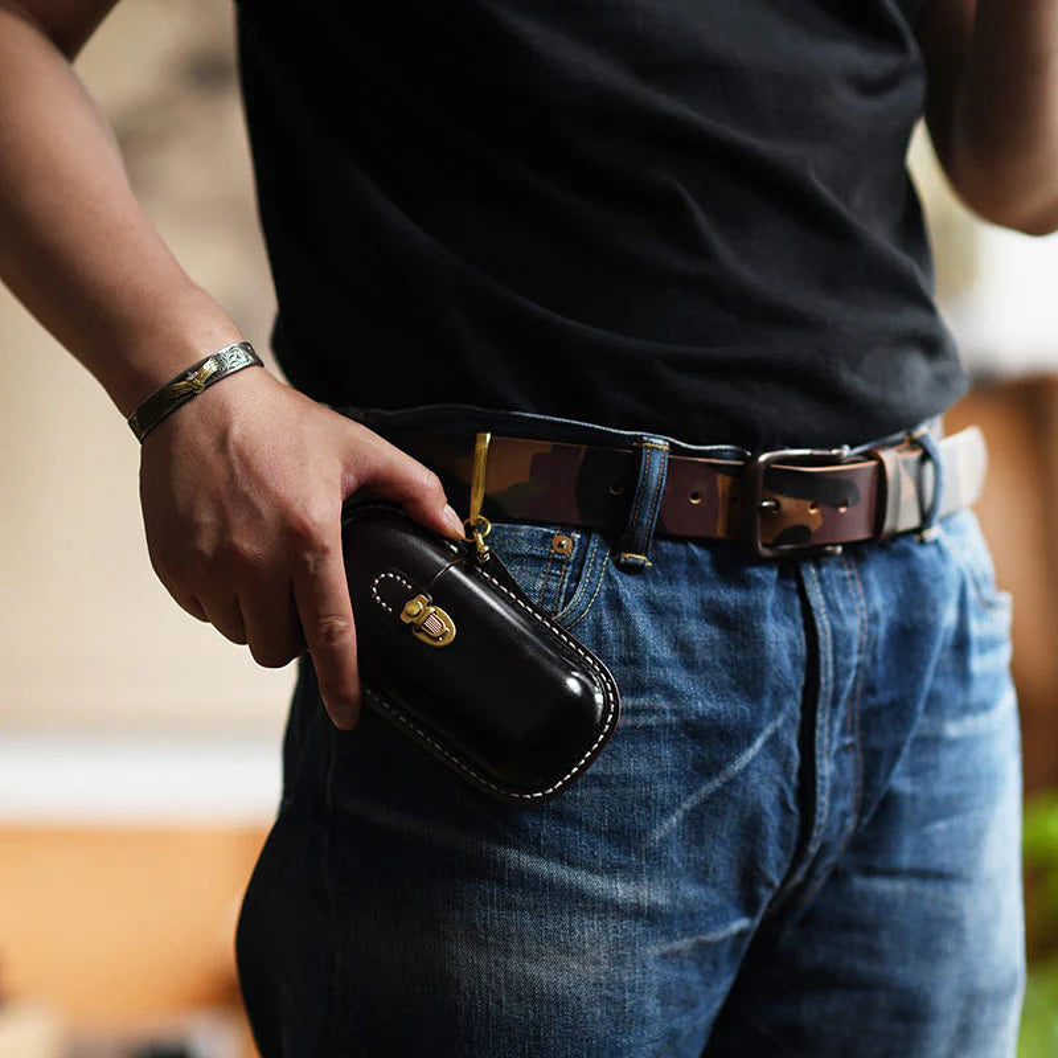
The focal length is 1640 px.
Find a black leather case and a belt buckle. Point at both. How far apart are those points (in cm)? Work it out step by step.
Black leather case: at (480, 665), depth ≈ 68.6 cm
Belt buckle: at (773, 505), depth ≈ 72.7 cm
Offset in the image plane ≈ 14.5 cm
Depth offset = 72.7 - 68.6 = 4.1 cm
Straight-line distance = √(offset in the image plane² + depth offset²) = √(14.5² + 4.1²) = 15.1 cm
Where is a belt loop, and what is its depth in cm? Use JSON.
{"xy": [644, 504], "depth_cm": 70.1}
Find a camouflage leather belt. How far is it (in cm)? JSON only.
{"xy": [716, 489], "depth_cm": 72.1}
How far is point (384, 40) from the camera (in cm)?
72.0
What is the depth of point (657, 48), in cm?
72.1
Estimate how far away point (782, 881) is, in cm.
73.1
